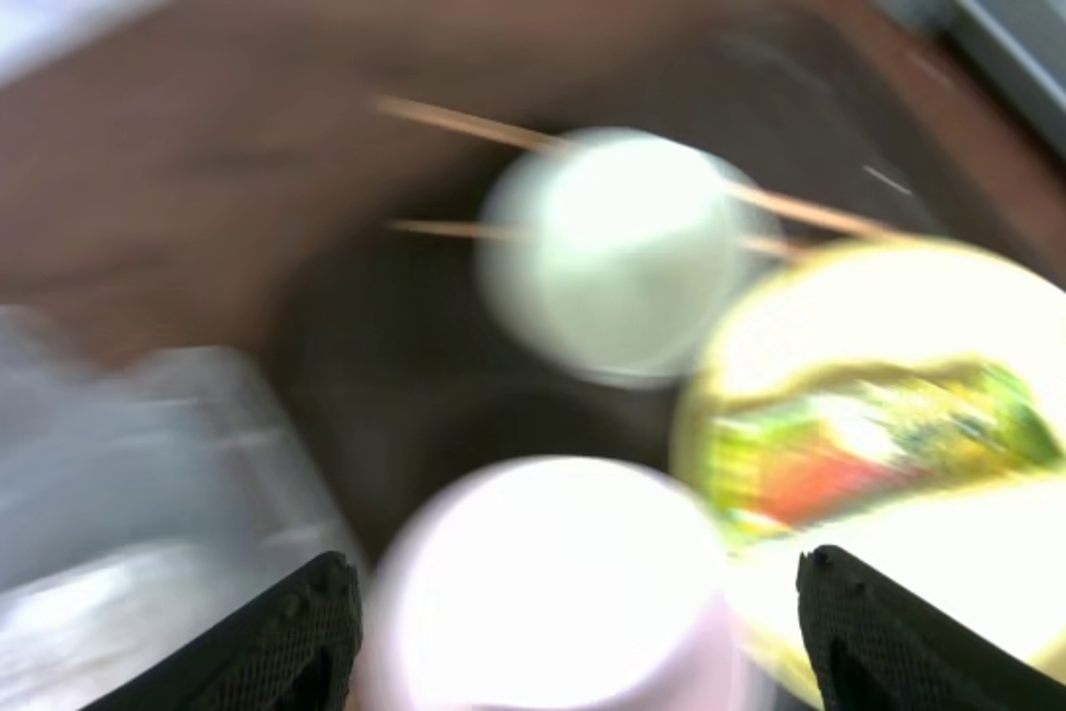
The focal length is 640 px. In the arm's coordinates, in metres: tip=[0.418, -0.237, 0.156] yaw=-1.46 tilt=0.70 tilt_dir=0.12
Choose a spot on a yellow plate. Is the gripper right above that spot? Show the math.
Yellow plate: at (1051, 555)
Where the gripper would land: (571, 542)
Gap right in the picture ≈ 0.185 m
Gap up in the picture ≈ -0.004 m
Picture right, in the arm's axes = (cos(yaw), sin(yaw)) = (cos(-1.46), sin(-1.46)) = (0.111, -0.994)
Picture up, in the arm's axes = (-sin(yaw), cos(yaw)) = (0.994, 0.111)
Move = gap right * picture right + gap up * picture up = 0.185 * (0.111, -0.994) + (-0.004) * (0.994, 0.111) = (0.017, -0.184) m
Target = tip + move = (0.418, -0.237) + (0.017, -0.184) = (0.435, -0.421) m
Length of the move = sqrt(0.017^2 + (-0.184)^2) = 0.185 m
Lined up (within 0.02 m)? 0.185 >= 0.02, so no
